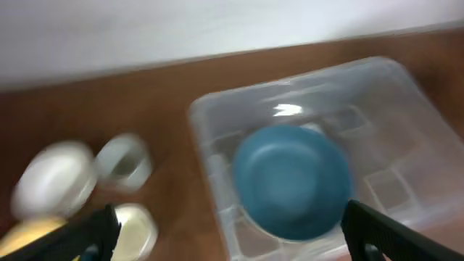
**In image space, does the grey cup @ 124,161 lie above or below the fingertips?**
above

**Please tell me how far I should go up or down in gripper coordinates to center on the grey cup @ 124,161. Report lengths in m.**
0.165 m down

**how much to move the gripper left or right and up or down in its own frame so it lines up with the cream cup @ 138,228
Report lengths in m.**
0.166 m left, 0.262 m down

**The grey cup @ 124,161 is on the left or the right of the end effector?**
left

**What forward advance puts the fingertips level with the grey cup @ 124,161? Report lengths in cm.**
around 28.8 cm

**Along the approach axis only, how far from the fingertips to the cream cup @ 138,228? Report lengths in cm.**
around 22.2 cm

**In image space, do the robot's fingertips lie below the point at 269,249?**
no

